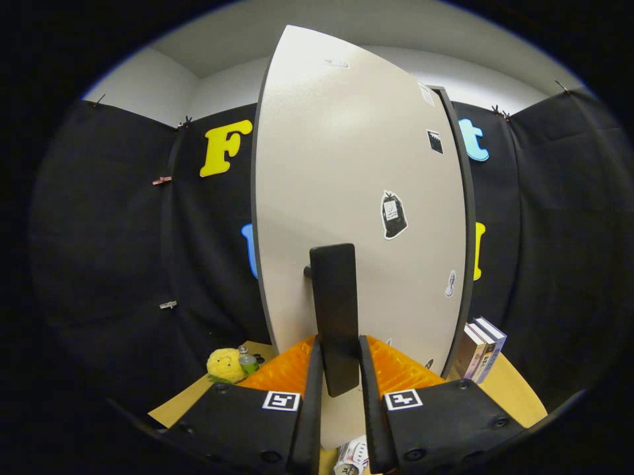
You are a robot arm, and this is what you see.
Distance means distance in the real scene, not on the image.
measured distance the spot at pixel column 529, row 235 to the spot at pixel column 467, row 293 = 815 millimetres
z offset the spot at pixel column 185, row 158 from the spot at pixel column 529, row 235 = 231 millimetres
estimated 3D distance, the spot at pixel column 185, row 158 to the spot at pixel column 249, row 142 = 366 millimetres
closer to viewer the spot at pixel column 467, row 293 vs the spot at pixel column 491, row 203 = the spot at pixel column 467, row 293
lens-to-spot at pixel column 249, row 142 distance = 829 millimetres
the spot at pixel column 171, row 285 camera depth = 839 millimetres
